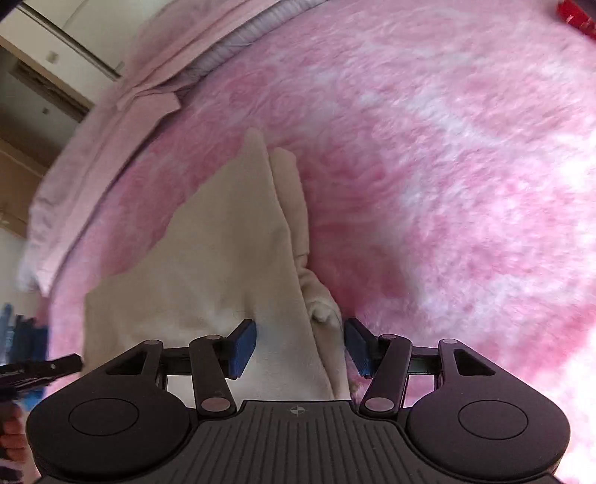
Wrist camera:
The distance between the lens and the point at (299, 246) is 17.0 cm.
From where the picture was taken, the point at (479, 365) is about 6.6 cm away.
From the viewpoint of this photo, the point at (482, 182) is 14.0 cm away.
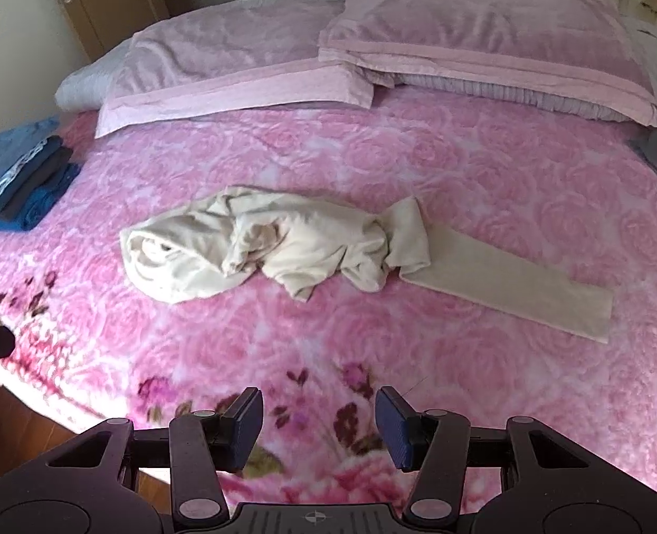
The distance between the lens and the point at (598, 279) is 49.1 cm.
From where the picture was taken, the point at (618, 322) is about 43.9 cm away.
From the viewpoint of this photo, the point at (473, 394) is 42.0 cm away.
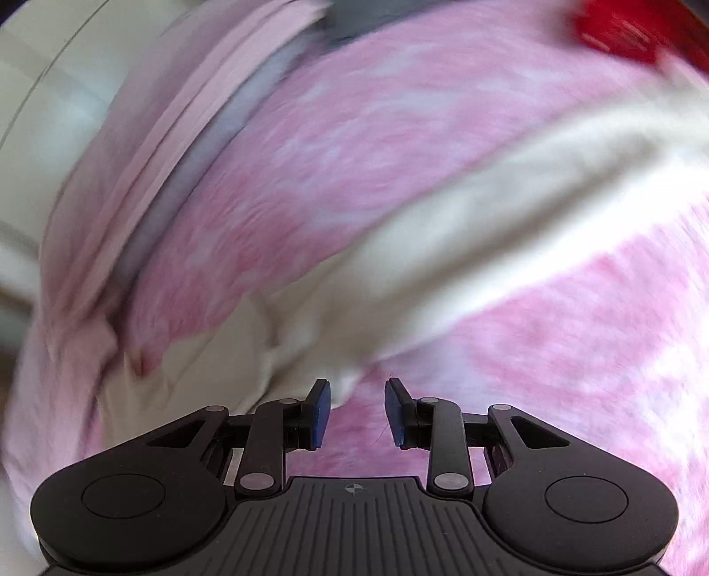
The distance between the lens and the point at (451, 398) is 15.8 cm.
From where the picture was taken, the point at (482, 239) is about 17.8 cm away.
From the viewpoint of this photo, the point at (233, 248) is 33.6 cm away.
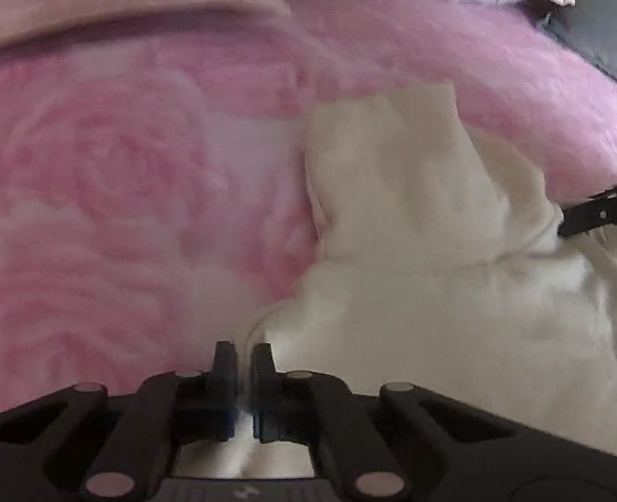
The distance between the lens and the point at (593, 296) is 23.7 cm.
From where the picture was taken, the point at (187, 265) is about 19.2 cm away.
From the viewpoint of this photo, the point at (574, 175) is 36.0 cm away.
